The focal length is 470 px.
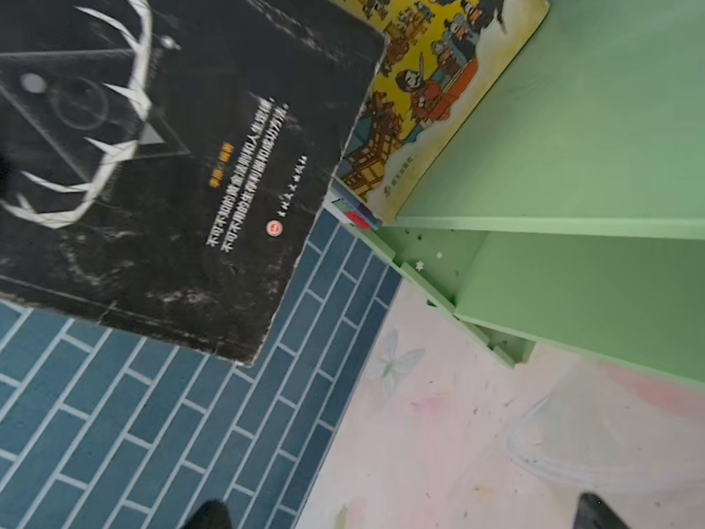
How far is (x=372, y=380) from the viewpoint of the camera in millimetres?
727

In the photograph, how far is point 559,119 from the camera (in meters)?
0.252

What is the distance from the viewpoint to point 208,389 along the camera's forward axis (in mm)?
686

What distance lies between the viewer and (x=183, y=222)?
0.657 ft

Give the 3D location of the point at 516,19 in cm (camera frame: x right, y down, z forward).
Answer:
(11.8, -16.3, 32.3)

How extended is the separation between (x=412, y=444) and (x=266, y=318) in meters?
0.436

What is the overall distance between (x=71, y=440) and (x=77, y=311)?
0.493 m

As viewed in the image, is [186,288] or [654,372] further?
[654,372]

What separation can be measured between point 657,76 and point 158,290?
0.806ft

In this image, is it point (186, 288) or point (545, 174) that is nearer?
point (186, 288)

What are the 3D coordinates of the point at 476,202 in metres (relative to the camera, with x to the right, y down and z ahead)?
(0.073, -0.033, 0.268)

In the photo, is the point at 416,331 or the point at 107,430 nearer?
the point at 107,430

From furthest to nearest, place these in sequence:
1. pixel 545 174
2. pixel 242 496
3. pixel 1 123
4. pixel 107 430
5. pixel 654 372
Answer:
pixel 242 496, pixel 107 430, pixel 654 372, pixel 545 174, pixel 1 123

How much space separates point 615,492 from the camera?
1.283ft

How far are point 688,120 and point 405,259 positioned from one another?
282 mm

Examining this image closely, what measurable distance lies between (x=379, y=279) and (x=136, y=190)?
2.238 feet

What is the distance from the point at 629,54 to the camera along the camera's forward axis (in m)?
0.238

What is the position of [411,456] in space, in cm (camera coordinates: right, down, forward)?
(7.5, 21.9, 58.7)

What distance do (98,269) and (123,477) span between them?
1.732ft

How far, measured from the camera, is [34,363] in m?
0.583

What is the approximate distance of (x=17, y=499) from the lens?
57.0cm

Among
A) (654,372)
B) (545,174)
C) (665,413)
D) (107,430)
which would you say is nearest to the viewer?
(545,174)

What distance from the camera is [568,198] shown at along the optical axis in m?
0.214
